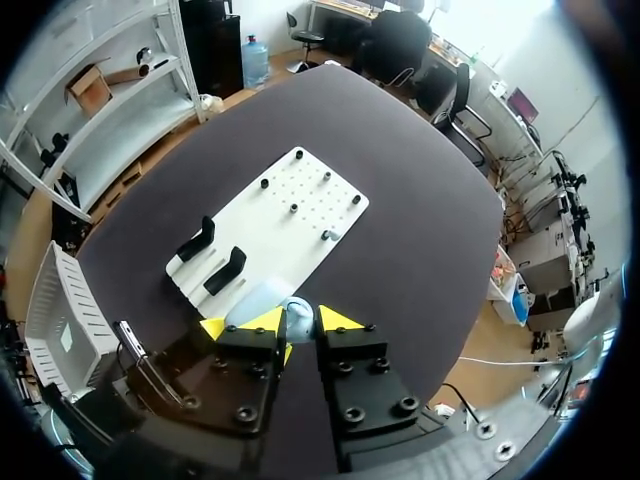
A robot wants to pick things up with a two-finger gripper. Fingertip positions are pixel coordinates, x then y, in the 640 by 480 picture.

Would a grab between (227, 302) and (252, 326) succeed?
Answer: No

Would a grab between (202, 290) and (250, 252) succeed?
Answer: Yes

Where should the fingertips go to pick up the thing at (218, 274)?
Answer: [[217, 263], [240, 286]]

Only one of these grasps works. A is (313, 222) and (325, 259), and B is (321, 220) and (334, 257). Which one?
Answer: B

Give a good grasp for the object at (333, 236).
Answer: [[320, 251], [337, 227]]

